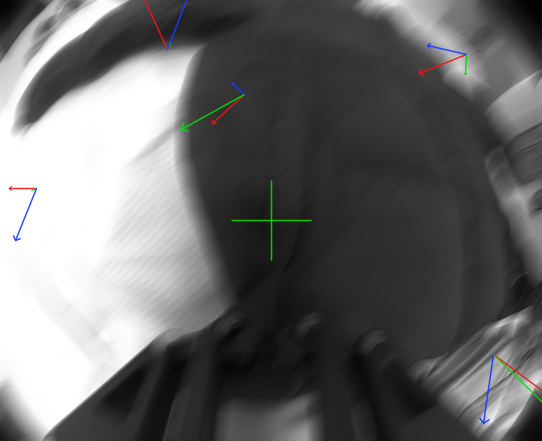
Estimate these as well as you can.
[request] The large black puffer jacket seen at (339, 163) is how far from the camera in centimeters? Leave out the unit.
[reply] 12.6
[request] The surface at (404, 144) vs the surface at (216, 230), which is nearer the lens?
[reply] surface at (216, 230)
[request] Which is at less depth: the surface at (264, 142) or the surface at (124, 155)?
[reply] surface at (264, 142)
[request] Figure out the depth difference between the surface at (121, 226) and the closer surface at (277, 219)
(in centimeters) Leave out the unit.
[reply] 2.2
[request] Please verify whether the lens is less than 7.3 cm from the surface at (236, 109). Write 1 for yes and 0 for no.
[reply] 0
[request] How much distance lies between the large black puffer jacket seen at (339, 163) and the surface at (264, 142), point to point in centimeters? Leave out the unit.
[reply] 5.0
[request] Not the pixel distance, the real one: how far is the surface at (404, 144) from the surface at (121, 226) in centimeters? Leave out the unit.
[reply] 23.8
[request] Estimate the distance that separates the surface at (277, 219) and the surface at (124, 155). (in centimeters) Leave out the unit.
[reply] 14.6
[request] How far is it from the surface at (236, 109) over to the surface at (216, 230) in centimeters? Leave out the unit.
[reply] 8.0
